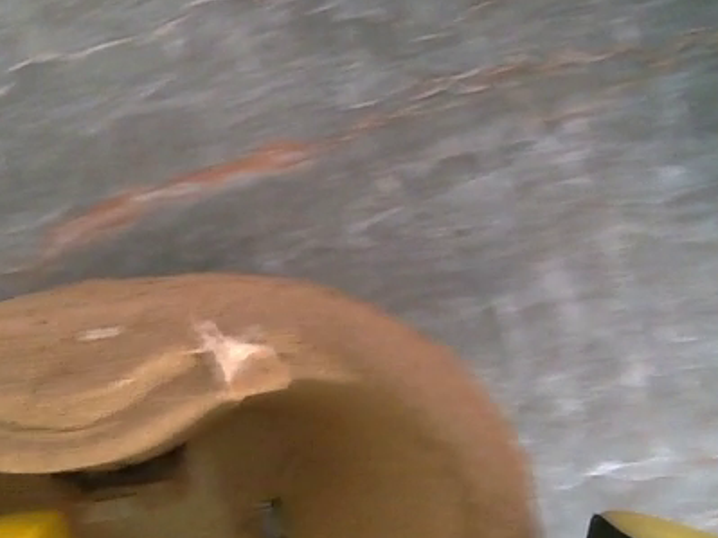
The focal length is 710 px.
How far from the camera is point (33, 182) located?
0.128 meters

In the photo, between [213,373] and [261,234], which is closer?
[213,373]

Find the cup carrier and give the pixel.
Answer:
(353, 450)

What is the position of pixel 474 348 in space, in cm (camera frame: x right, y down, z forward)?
(2.4, 1.7, 15.2)

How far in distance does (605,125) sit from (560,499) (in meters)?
0.082

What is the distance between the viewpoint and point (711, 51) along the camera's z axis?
16.2cm

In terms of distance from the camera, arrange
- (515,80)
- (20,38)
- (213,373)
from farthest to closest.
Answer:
(515,80)
(20,38)
(213,373)

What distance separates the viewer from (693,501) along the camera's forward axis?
0.167 m

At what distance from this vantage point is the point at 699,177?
6.41 inches

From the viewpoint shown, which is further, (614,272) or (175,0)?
(614,272)

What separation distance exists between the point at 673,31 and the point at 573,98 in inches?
1.10

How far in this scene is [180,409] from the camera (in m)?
0.084

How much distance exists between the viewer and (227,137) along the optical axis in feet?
0.447

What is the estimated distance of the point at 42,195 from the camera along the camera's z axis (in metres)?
0.128

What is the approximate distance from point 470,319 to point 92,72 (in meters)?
0.090

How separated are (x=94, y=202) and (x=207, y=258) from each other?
2.4 centimetres

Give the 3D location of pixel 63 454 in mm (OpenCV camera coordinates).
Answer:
(-36, 22, 83)

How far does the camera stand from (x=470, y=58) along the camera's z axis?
14.8cm
